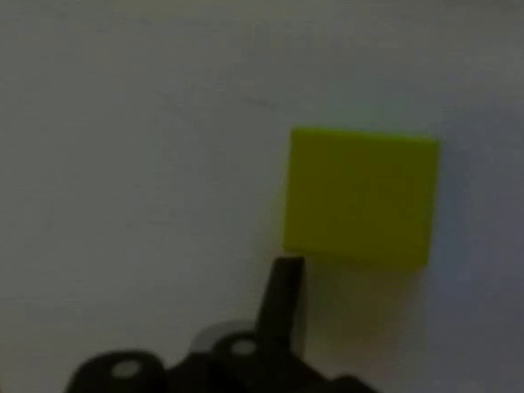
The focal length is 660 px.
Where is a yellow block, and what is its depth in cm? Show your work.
Location: (359, 200)
Edges: (285, 191), (434, 205)
Size in the image = sqrt((434 - 285)^2 + (205 - 191)^2) = 150 px
Physical size: about 3.3 cm
Distance = focal length * physical size / size in the image = 660 * 3.3 / 150 = 14.5 cm
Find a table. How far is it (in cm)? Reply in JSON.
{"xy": [122, 86], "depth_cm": 16.0}
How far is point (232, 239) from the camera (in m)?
0.162
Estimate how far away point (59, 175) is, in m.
0.164
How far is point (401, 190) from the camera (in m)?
0.142
